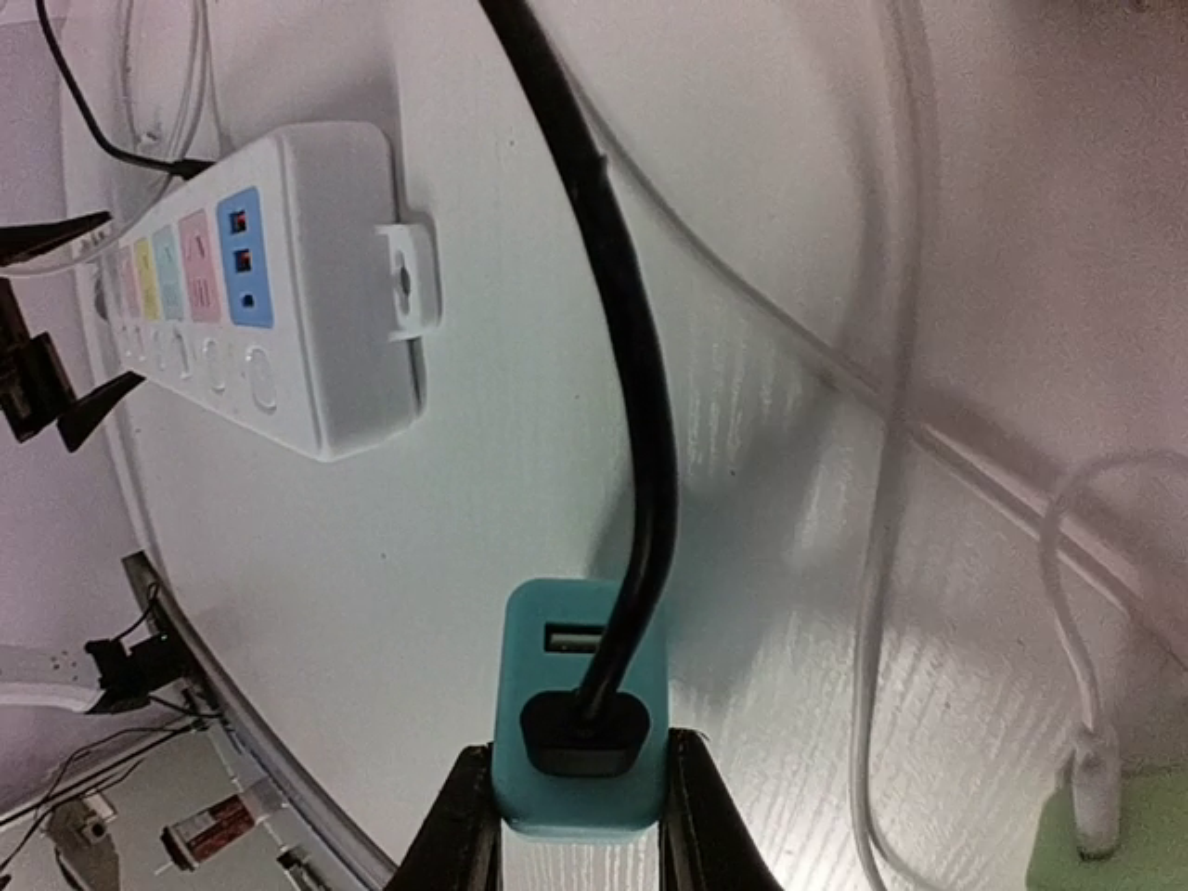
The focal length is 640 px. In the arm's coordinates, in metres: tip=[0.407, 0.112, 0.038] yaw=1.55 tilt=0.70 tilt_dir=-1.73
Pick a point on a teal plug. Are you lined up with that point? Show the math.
Teal plug: pixel (554, 620)
Where the gripper would land if lowered straight down: (704, 648)
Error right in the picture ≈ -0.013 m
Error up in the picture ≈ 0.019 m
Picture right, in the arm's axes = (cos(yaw), sin(yaw)) = (cos(1.55), sin(1.55)) = (0.021, 1.000)
Picture up, in the arm's axes = (-sin(yaw), cos(yaw)) = (-1.000, 0.021)
Move = error right · picture right + error up · picture up = -0.013 · (0.021, 1.000) + 0.019 · (-1.000, 0.021) = (-0.019, -0.013) m
Target = tip + move = (0.407, 0.112) + (-0.019, -0.013) = (0.388, 0.099) m
Distance to move = √((-0.019)² + (-0.013)²) = 0.023 m
Lined up (within 0.02 m)? 0.023 ≥ 0.02, so no
